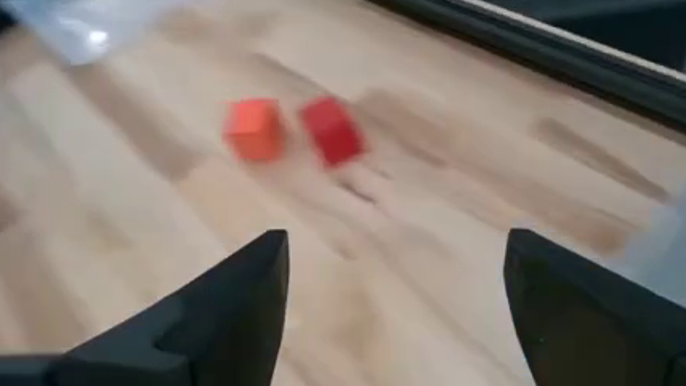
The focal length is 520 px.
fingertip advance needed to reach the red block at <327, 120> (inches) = 9.6
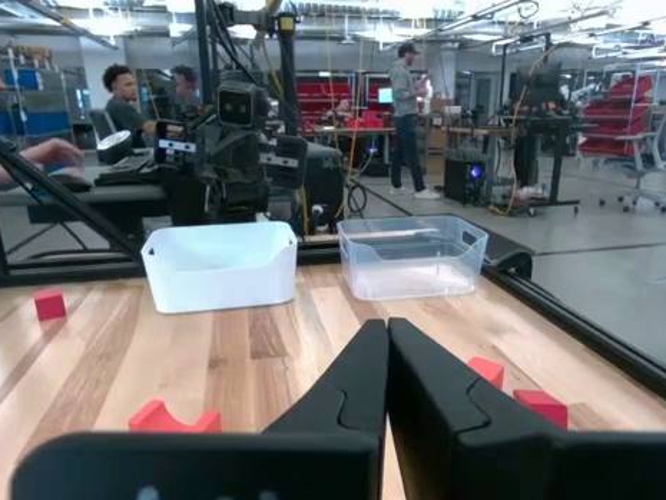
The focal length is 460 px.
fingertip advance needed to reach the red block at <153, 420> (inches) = 7.3
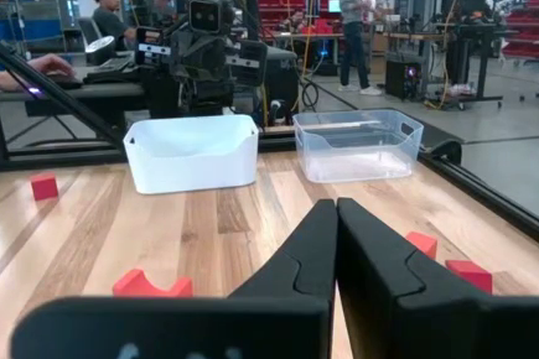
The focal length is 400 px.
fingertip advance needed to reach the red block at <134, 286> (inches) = 7.3
